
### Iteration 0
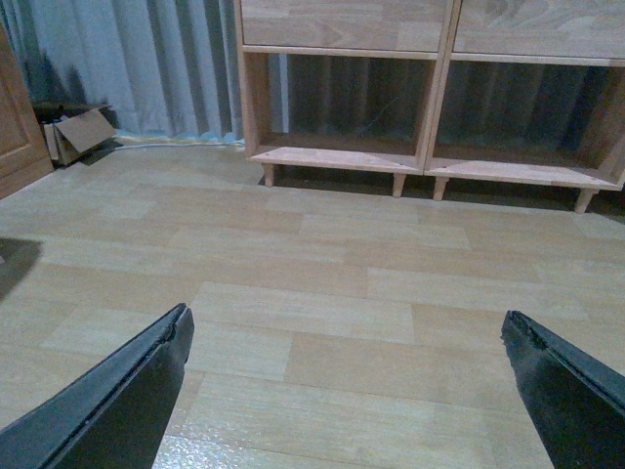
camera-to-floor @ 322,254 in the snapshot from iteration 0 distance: 102.8cm
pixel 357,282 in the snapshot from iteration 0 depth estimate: 93.6cm

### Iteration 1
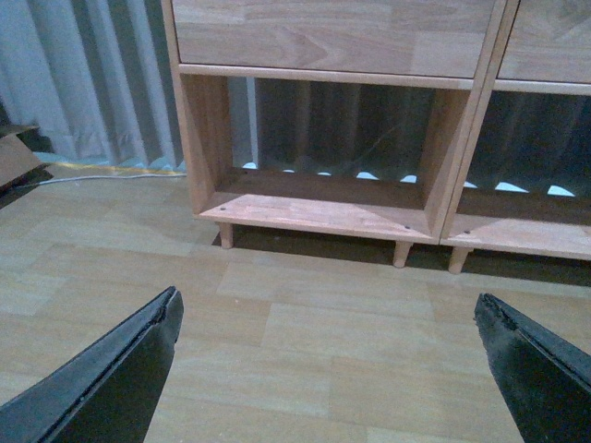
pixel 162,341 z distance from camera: 8.8cm
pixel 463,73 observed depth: 65.3cm
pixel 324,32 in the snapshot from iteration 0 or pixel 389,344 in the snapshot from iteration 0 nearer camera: pixel 389,344 in the snapshot from iteration 0
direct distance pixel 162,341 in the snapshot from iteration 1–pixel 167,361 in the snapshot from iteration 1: 0.8cm
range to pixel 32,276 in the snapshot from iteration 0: 93.5cm
